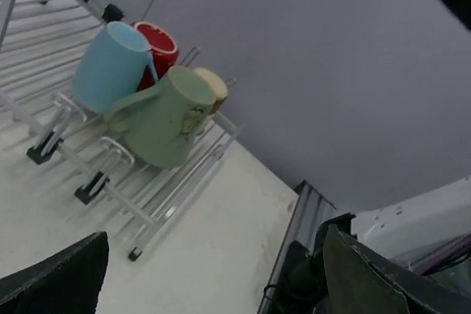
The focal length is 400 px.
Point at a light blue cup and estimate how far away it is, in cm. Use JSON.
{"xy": [113, 63], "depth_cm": 49.9}
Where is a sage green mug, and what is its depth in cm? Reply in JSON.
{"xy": [161, 127], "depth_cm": 51.7}
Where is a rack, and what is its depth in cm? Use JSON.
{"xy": [18, 41], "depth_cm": 60.0}
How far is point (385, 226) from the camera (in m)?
0.50
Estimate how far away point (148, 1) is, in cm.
64.0
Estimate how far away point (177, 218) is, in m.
0.59
